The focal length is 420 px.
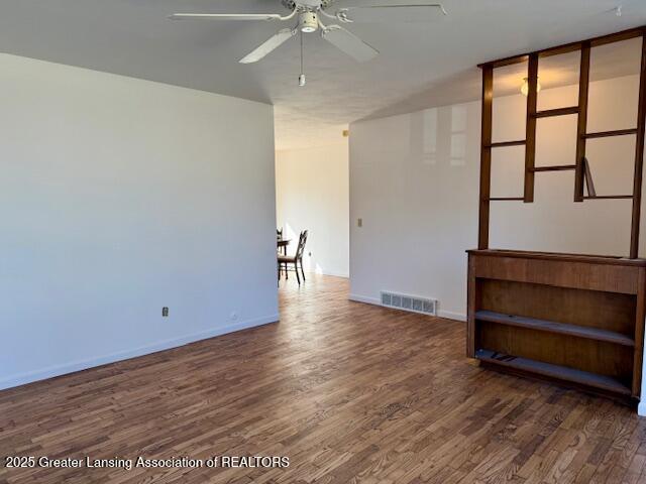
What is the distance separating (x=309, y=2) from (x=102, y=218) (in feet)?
8.84

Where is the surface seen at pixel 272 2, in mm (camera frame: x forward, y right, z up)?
(2396, -290, 1363)

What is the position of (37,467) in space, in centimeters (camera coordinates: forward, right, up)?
(232, -157, -124)

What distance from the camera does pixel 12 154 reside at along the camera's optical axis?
329 cm

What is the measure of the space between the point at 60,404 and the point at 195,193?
7.35 feet

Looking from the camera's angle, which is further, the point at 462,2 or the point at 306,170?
the point at 306,170

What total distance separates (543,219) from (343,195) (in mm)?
4372

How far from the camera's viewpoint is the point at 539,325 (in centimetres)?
333

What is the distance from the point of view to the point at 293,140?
7801mm

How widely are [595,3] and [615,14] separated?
0.26 meters

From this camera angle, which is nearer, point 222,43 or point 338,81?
point 222,43

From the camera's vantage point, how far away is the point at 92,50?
3.16 m

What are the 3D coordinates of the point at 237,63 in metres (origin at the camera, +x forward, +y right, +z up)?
(3.47, -0.70, 1.47)

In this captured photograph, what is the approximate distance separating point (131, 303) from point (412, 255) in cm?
341

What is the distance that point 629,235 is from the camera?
12.7 ft

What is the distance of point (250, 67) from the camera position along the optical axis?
3.54 m

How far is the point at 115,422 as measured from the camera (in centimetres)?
279

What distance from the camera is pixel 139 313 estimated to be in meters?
4.05

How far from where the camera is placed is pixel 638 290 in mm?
2830

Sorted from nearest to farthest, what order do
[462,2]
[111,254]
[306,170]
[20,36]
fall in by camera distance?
[462,2] < [20,36] < [111,254] < [306,170]

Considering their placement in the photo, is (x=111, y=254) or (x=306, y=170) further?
(x=306, y=170)

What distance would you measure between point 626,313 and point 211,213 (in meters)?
3.81

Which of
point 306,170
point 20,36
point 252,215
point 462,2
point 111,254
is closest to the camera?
point 462,2
